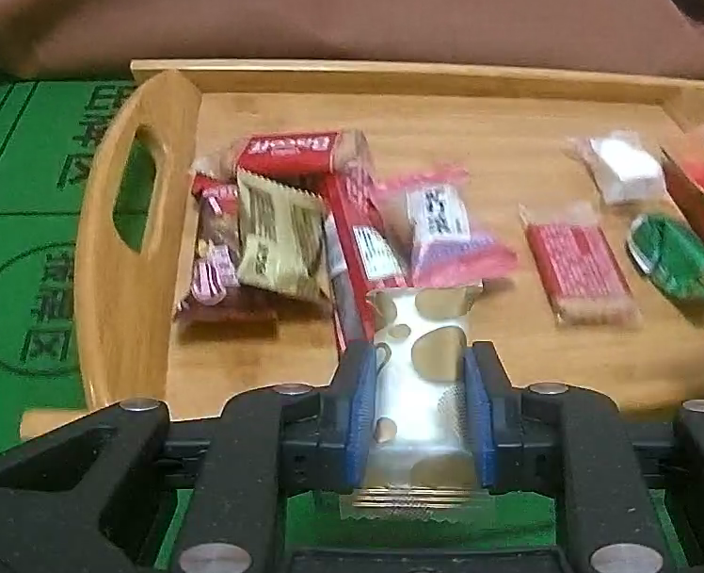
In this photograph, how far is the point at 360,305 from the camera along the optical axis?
10.13 inches

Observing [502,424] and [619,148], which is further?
[619,148]

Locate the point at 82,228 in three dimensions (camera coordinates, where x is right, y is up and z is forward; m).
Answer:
(-0.101, 0.019, 0.248)

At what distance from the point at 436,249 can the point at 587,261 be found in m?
0.07

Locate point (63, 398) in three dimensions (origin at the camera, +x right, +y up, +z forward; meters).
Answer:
(-0.107, -0.043, 0.244)

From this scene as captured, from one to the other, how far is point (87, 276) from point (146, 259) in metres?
0.04

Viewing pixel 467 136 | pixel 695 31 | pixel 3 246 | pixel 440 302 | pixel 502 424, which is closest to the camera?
pixel 502 424

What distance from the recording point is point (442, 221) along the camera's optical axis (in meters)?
0.28

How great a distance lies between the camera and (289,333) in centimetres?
26.2

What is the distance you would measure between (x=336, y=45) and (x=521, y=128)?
124mm

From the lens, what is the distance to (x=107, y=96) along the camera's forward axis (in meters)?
0.40

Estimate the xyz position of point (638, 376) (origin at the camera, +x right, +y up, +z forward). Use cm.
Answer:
(10.9, -3.7, 25.5)

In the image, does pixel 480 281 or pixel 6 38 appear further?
pixel 6 38

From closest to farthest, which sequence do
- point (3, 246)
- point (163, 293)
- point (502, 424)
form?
point (502, 424) → point (163, 293) → point (3, 246)

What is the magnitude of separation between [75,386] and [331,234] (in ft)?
0.39

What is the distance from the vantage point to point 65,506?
72mm

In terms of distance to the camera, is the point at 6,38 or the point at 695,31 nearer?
the point at 6,38

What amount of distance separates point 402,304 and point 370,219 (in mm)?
124

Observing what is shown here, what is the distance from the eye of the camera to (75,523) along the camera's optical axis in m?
0.07

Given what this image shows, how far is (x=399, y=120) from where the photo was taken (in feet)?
1.25

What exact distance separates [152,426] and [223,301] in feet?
0.52

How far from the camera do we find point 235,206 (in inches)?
11.38

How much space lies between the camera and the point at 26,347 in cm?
25.9
